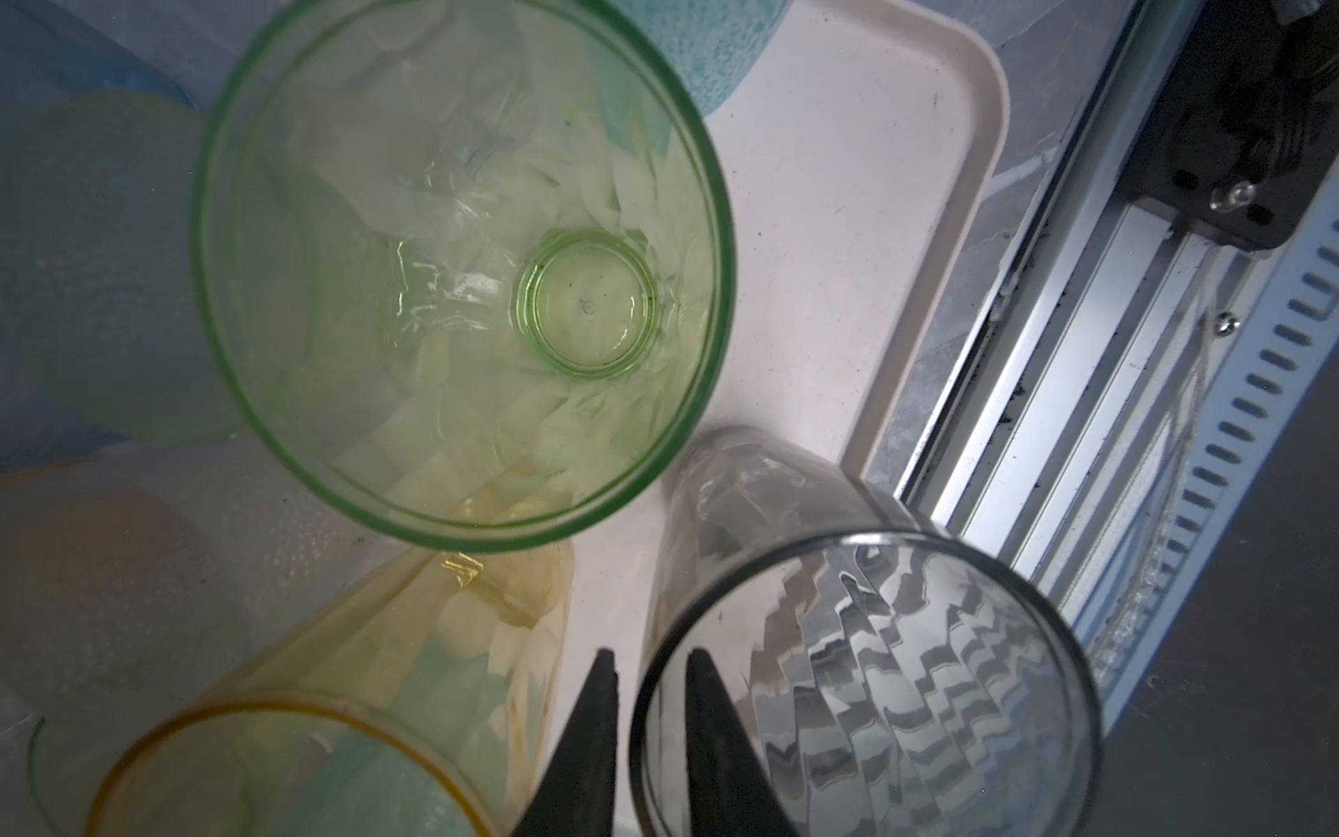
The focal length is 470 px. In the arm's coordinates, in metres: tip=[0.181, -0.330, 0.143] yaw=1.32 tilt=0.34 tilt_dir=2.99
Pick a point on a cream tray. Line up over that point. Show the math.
Cream tray: pixel (906, 218)
Going straight down, the gripper lands at: (648, 681)
Error right in the image ≈ 0.107 m
Error up in the image ≈ 0.112 m
Image right, in the arm's axes = (cos(yaw), sin(yaw)) = (cos(1.32), sin(1.32)) = (0.248, 0.969)
Image up, in the arm's axes = (-sin(yaw), cos(yaw)) = (-0.969, 0.248)
Move = error right * image right + error up * image up = 0.107 * (0.248, 0.969) + 0.112 * (-0.969, 0.248) = (-0.082, 0.131) m
Goal = tip + move = (0.181, -0.330) + (-0.082, 0.131) = (0.099, -0.199) m
Length of the move = sqrt((-0.082)^2 + 0.131^2) = 0.155 m
Lined up before moving (within 0.02 m)? 0.155 >= 0.02, so no
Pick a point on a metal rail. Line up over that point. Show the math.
Metal rail: pixel (1086, 361)
Going straight down, the gripper lands at: (648, 681)
Error right in the image ≈ 0.197 m
Error up in the image ≈ 0.055 m
Image right, in the arm's axes = (cos(yaw), sin(yaw)) = (cos(1.32), sin(1.32)) = (0.248, 0.969)
Image up, in the arm's axes = (-sin(yaw), cos(yaw)) = (-0.969, 0.248)
Move = error right * image right + error up * image up = 0.197 * (0.248, 0.969) + 0.055 * (-0.969, 0.248) = (-0.004, 0.205) m
Goal = tip + move = (0.181, -0.330) + (-0.004, 0.205) = (0.177, -0.125) m
Length of the move = sqrt((-0.004)^2 + 0.205^2) = 0.205 m
Lined up before moving (within 0.02 m)? 0.205 >= 0.02, so no
